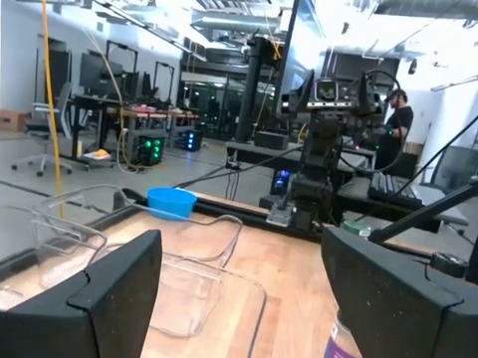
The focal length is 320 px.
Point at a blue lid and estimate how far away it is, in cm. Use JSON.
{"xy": [170, 203], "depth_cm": 72.2}
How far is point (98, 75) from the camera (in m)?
4.23
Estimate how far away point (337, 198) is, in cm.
103.1
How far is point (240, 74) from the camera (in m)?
5.24
